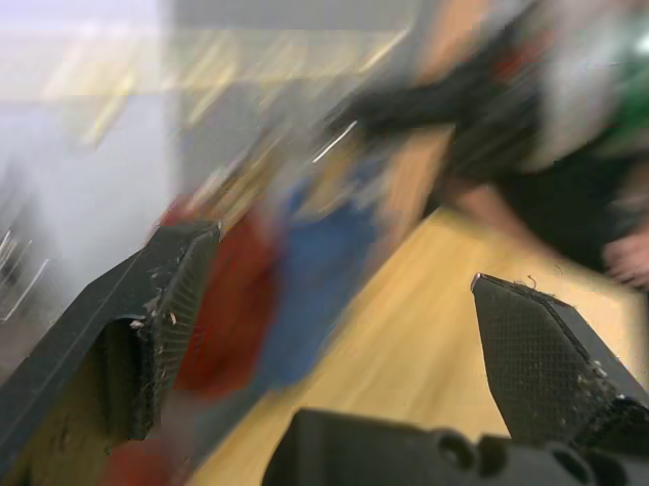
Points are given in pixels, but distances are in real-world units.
* **distance between pixel (x=86, y=355) and pixel (x=421, y=325):** 0.35 meters.
* **distance between pixel (x=569, y=400) and pixel (x=406, y=398):** 0.27 meters.
* **distance between pixel (x=575, y=395) and pixel (x=352, y=345):** 0.31 meters.
* **camera range to pixel (x=421, y=325):** 0.38 meters.
* **viewer distance to pixel (x=406, y=398):** 0.31 meters.
* **pixel (x=352, y=345) observed depth:** 0.36 meters.
